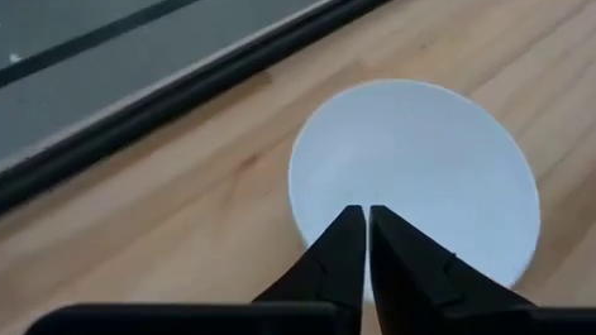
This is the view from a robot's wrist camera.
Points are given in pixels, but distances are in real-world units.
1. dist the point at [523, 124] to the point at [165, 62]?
53 in
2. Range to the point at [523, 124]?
13 in
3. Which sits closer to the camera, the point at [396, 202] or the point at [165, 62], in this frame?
The point at [396, 202]
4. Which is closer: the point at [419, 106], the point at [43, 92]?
The point at [419, 106]
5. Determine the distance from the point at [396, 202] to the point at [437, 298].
9 in
